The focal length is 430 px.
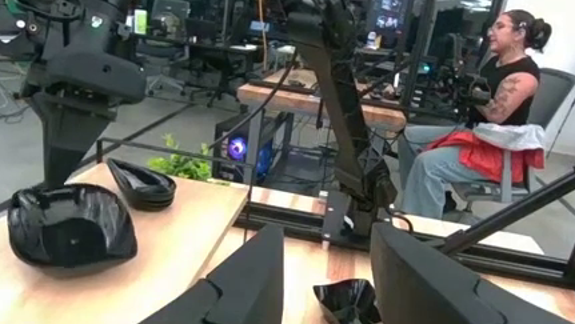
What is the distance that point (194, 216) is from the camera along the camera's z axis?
45.5cm

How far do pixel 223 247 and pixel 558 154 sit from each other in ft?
15.402

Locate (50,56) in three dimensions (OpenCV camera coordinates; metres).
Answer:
(-0.188, -0.083, 0.343)

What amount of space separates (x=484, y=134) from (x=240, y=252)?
6.572 feet

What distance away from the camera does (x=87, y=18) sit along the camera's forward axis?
0.370 metres

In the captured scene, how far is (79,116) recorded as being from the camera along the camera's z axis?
1.196 feet

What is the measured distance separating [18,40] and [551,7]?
15.509 ft

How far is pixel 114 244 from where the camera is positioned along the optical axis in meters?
0.343

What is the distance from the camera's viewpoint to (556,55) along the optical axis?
4086 millimetres

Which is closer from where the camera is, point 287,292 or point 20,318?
point 20,318

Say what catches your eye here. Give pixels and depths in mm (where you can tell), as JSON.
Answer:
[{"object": "seated person", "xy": [512, 90]}, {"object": "plate", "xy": [70, 227], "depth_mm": 350}]

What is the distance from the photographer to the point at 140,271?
1.159 feet

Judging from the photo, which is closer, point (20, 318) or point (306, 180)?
point (20, 318)

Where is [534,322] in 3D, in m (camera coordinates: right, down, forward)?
(0.035, 0.023, 0.060)

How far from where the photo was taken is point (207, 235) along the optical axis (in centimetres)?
42.3

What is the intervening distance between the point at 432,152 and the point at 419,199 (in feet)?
0.755

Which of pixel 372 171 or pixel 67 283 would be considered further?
pixel 372 171

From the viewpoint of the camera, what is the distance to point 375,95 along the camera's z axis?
93.61 inches
